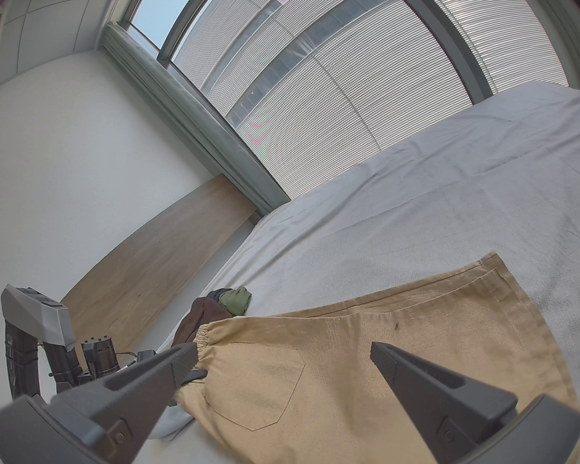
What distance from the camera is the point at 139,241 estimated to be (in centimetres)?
79.4

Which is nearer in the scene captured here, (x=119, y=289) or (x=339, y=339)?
(x=339, y=339)

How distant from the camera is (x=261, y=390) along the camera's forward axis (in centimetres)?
18.5

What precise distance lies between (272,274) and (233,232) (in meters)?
0.752

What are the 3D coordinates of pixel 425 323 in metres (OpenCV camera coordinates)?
(0.149, 0.096, 0.163)

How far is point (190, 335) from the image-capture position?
17.54 inches

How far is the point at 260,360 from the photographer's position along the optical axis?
232 millimetres

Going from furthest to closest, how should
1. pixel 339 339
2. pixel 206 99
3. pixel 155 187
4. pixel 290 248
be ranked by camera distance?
pixel 206 99 → pixel 155 187 → pixel 290 248 → pixel 339 339

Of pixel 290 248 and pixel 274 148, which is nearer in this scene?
pixel 290 248

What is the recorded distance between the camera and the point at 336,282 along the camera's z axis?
0.337 m

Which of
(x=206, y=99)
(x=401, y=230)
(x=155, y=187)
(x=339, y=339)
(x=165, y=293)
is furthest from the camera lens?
(x=206, y=99)

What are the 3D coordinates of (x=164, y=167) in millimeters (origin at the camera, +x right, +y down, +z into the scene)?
(-847, -458, 1101)

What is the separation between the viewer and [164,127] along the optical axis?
3.916 ft

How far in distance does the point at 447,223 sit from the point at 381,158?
62.6 centimetres

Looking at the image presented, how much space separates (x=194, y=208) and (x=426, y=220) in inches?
45.72

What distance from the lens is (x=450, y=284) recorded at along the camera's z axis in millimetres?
174

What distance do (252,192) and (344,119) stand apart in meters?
0.780

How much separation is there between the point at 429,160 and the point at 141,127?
5.529 ft

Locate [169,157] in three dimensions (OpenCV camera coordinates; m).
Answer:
(-0.846, -0.544, 1.153)

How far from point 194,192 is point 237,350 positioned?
112.1 centimetres

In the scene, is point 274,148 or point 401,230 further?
point 274,148

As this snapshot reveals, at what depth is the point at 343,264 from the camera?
0.366m

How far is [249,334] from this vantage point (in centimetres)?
27.8
